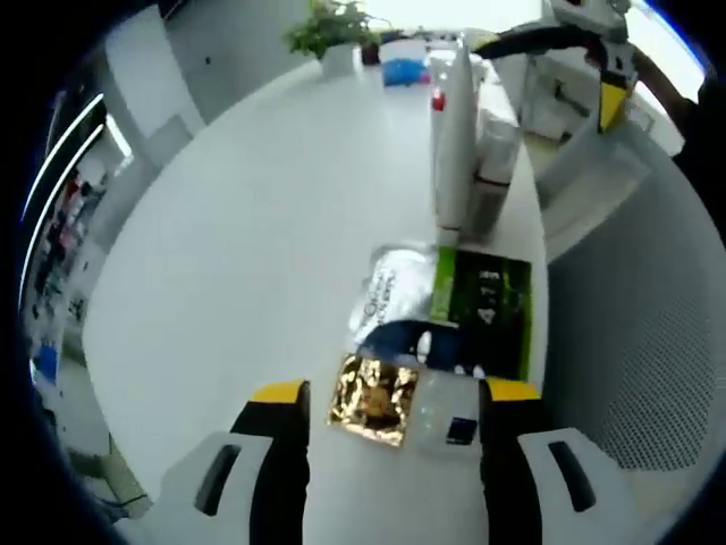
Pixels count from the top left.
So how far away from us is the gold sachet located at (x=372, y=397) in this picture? 6.9 in
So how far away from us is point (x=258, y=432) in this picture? 2.5 in
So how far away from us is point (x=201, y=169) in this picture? 16.9 in
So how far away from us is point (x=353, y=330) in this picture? 8.0 in
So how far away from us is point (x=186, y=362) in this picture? 8.0 in
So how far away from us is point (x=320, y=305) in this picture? 8.6 in
